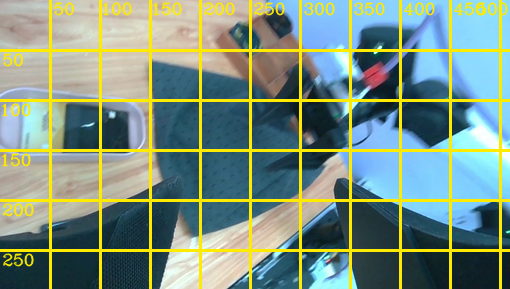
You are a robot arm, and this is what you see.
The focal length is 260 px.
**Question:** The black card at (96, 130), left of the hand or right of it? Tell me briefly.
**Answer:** From what I can see, left.

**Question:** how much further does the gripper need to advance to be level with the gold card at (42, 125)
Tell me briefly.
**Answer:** 184 mm.

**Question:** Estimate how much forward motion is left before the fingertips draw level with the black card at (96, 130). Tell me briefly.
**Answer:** About 207 mm, forward only.

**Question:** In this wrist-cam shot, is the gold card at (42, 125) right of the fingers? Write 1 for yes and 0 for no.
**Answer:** 0

